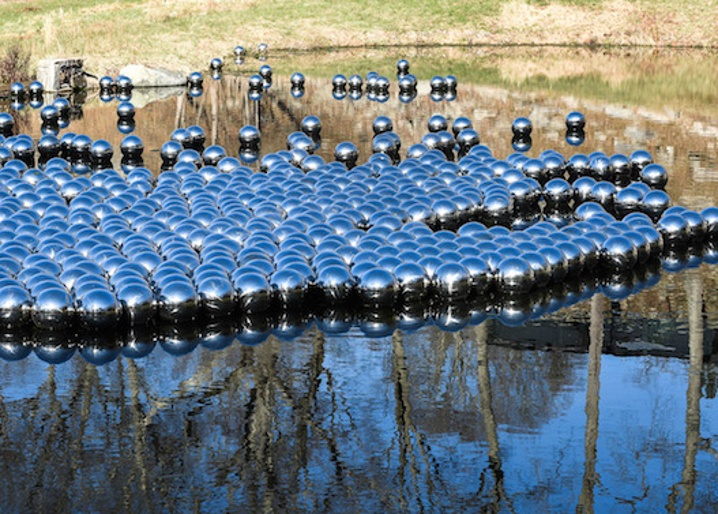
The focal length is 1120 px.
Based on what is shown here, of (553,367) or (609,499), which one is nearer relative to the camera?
(609,499)

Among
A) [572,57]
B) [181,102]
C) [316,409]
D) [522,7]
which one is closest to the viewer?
[316,409]

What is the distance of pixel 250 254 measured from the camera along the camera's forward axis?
13.6 meters

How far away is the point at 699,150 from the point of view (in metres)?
23.0

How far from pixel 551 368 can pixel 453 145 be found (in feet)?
37.4

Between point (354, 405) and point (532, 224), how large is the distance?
7727 millimetres

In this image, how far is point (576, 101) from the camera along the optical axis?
99.9 feet

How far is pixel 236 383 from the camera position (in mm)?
10913

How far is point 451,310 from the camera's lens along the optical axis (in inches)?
517

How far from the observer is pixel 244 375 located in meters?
11.1

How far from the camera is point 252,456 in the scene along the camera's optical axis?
30.2ft

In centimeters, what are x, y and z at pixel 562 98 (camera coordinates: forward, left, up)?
(3092, -558, 434)

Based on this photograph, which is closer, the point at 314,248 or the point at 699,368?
the point at 699,368

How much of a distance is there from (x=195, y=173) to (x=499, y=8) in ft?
115

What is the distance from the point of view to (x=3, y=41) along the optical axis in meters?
39.4

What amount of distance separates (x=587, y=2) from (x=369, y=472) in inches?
1772

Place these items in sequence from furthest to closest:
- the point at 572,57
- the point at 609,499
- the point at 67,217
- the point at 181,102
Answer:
1. the point at 572,57
2. the point at 181,102
3. the point at 67,217
4. the point at 609,499

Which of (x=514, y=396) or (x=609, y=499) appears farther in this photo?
(x=514, y=396)

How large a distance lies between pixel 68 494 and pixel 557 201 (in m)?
11.0

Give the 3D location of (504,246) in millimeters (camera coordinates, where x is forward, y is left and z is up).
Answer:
(13892, -1807, 135)

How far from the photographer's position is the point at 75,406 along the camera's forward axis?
10311 millimetres

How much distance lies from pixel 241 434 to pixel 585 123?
58.1ft

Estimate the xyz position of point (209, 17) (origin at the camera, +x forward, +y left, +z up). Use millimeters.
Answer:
(48190, 6396, 10231)
